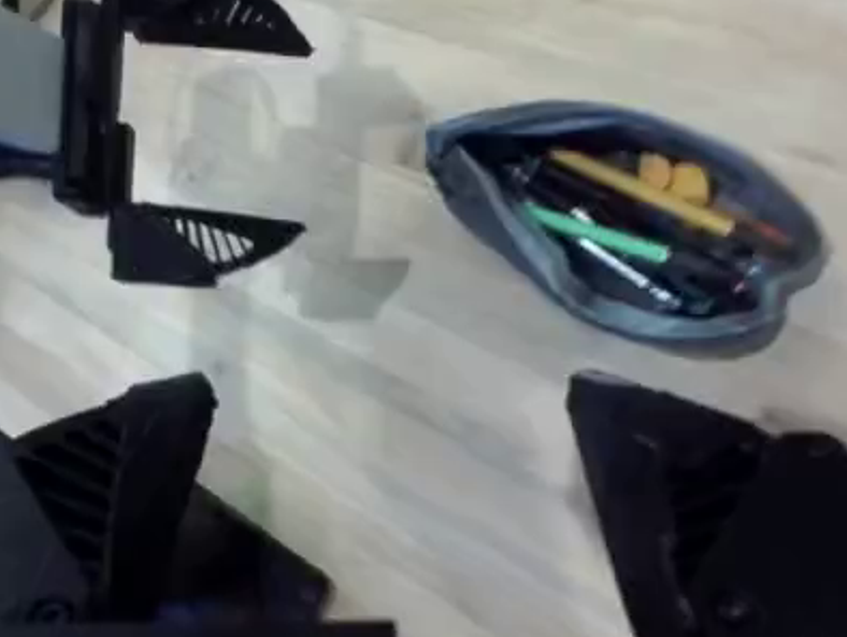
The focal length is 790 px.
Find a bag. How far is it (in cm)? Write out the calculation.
Pixel: (633, 220)
Edges: (426, 150), (805, 286)
Apparent size = sqrt((805 - 426)^2 + (286 - 150)^2) = 403 px
Real size: about 22.5 cm
Depth = focal length * real size / apparent size = 790 * 22.5 / 403 = 44.1 cm
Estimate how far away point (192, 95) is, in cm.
66.3
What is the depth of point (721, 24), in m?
0.47
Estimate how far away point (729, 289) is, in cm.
43.1
